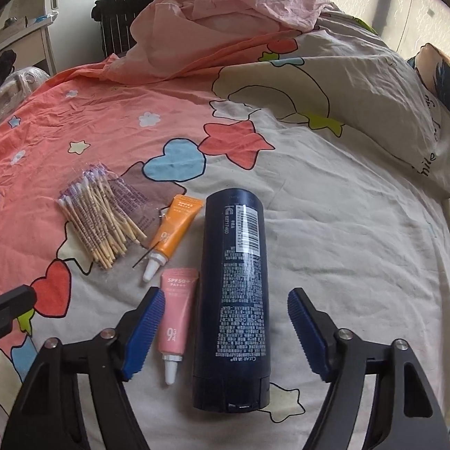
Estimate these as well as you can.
**Question:** Wider than 20 mm? I mean the dark navy bottle located at (232, 347). True or false?
**Answer:** true

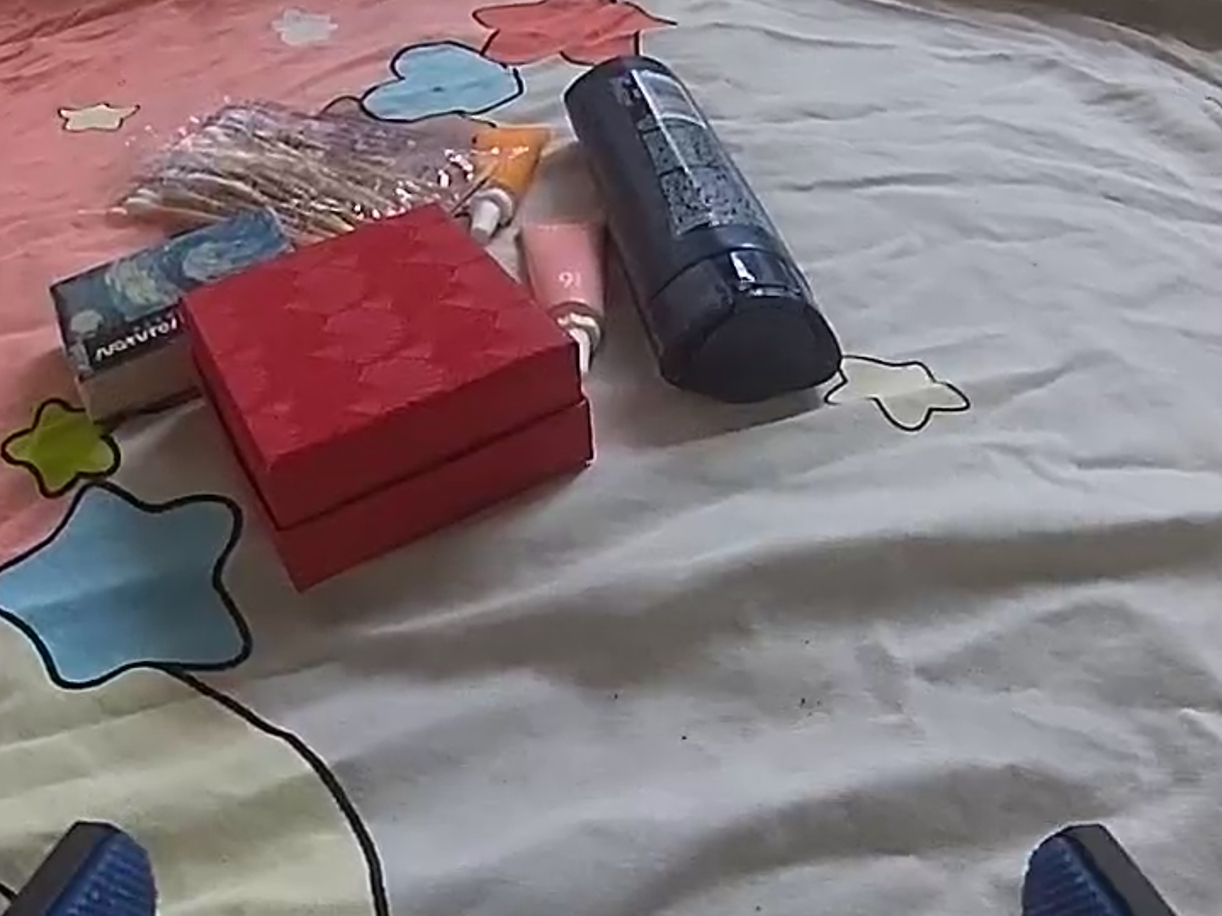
**Question:** Wider than 90 mm? I mean the dark blue bottle located at (729, 311). True or false?
**Answer:** false

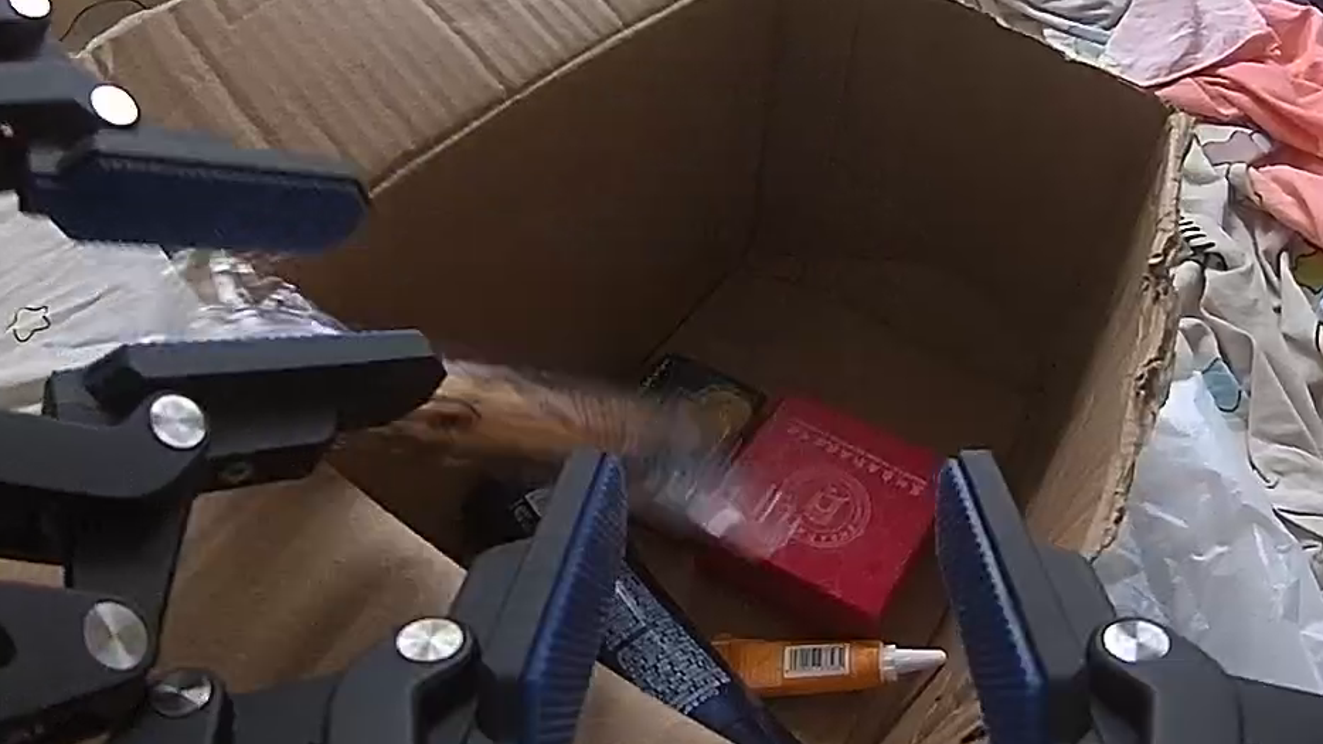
**Question:** Wider than 200 mm? I mean the red packet located at (827, 499). True or false?
**Answer:** false

